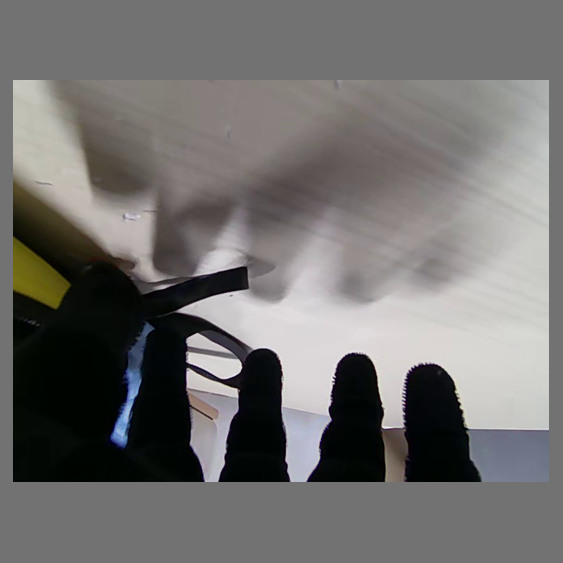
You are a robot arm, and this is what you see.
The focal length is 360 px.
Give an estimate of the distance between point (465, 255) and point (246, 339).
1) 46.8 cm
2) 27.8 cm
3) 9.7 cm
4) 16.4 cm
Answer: 4
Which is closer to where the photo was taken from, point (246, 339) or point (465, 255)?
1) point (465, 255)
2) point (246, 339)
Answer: 1
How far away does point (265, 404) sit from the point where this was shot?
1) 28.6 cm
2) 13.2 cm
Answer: 2
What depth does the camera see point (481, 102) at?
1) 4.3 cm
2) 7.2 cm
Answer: 2
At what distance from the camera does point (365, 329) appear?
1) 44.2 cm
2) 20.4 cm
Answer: 2
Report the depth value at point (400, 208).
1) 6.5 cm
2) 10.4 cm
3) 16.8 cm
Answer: 2
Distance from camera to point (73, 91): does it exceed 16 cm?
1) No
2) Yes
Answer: 1
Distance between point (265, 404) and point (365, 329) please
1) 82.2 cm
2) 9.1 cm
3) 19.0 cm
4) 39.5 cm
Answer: 2
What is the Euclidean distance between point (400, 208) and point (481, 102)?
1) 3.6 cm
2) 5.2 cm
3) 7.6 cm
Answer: 1
